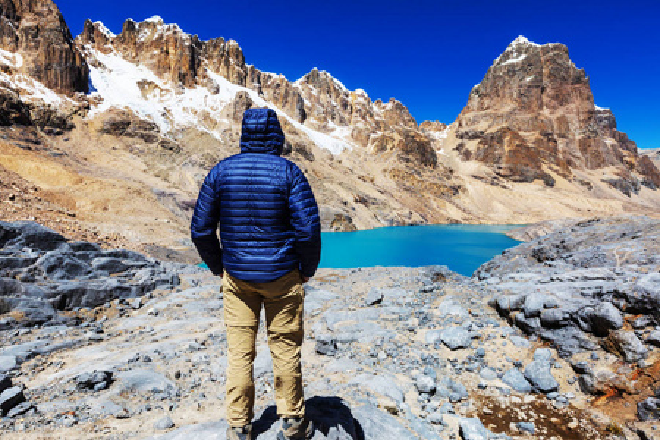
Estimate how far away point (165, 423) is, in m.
3.782
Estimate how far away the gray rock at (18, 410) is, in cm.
400.6
